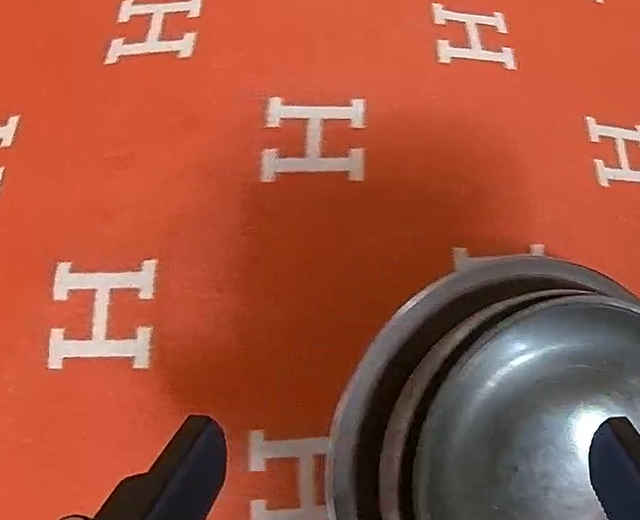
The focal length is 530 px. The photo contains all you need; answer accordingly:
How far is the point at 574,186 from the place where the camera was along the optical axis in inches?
9.82

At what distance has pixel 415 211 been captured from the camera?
234mm

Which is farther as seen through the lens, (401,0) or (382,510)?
(401,0)

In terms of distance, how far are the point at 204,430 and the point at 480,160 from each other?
0.630 feet

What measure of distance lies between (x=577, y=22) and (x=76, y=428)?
359 mm

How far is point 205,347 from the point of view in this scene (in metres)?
0.21

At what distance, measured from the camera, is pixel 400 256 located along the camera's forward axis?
227 millimetres

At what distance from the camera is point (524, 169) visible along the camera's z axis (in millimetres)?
248

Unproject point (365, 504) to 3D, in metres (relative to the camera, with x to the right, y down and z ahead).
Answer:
(0.012, 0.074, 0.147)

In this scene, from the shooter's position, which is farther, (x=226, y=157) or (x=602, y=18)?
(x=602, y=18)

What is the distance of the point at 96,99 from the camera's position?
23.5cm

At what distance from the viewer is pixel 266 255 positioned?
0.22 metres

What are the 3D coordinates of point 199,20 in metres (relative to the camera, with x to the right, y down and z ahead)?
(-0.067, -0.126, 0.255)

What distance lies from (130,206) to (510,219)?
0.17 m

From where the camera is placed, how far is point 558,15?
0.29 m

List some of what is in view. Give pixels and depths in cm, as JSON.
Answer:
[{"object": "orange tablecloth", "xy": [232, 216], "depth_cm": 22.4}]

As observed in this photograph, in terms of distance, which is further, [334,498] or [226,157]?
[226,157]

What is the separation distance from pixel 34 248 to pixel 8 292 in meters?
0.02
